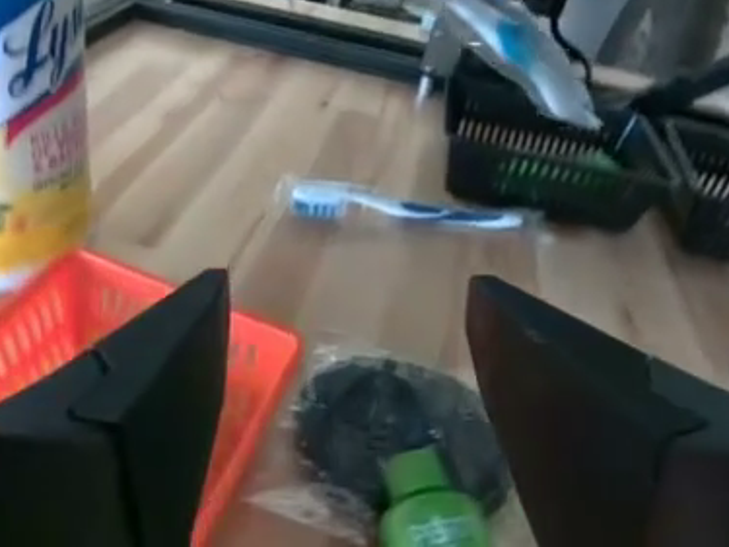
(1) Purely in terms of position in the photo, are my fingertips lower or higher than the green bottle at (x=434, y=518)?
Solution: Higher
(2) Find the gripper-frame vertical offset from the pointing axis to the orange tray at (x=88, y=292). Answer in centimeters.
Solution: 7.5 cm down
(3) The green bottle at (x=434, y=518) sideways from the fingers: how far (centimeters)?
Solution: 4.0 cm right
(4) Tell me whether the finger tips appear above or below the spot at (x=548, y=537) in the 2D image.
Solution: Above
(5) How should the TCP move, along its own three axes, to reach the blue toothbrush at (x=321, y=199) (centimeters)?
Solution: 0.7 cm right, 8.2 cm down and 28.7 cm forward
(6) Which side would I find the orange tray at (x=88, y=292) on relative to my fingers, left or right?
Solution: Left
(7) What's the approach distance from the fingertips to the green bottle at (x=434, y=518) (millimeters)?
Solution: 74 mm
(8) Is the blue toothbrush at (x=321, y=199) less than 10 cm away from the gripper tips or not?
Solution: No
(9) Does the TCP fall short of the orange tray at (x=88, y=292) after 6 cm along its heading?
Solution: Yes
